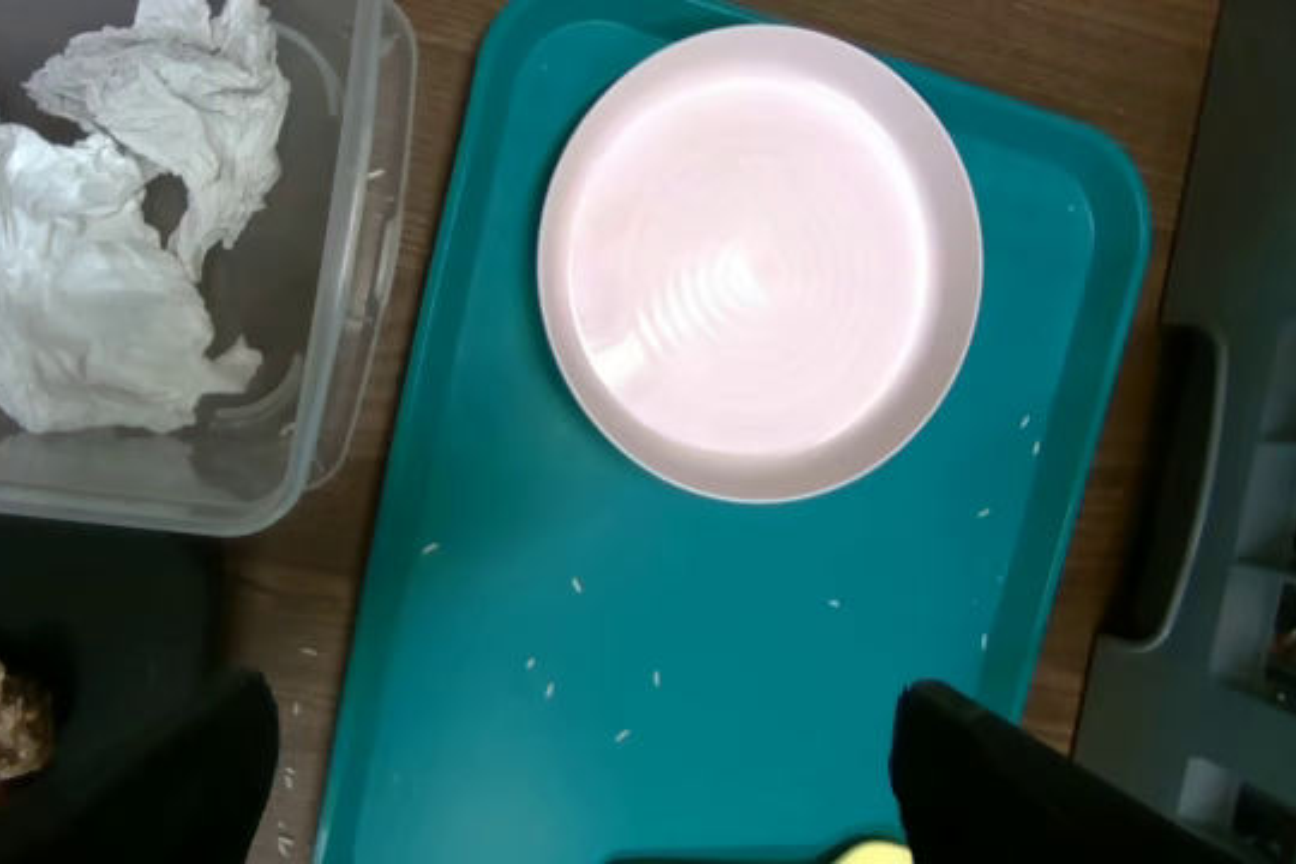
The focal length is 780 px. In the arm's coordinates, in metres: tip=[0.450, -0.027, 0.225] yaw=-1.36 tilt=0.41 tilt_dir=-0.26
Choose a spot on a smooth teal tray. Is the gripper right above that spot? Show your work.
Smooth teal tray: at (486, 776)
Where the gripper would land: (476, 466)
Gap right in the picture ≈ 0.003 m
Gap up in the picture ≈ -0.133 m
Picture right, in the arm's axes = (cos(yaw), sin(yaw)) = (cos(-1.36), sin(-1.36)) = (0.209, -0.978)
Picture up, in the arm's axes = (-sin(yaw), cos(yaw)) = (0.978, 0.209)
Move = gap right × picture right + gap up × picture up = 0.003 × (0.209, -0.978) + (-0.133) × (0.978, 0.209) = (-0.129, -0.031) m
Target = tip + move = (0.450, -0.027) + (-0.129, -0.031) = (0.321, -0.058) m
Length of the move = √((-0.129)² + (-0.031)²) = 0.133 m
Lined up (within 0.02 m)? 0.133 ≥ 0.02, so no
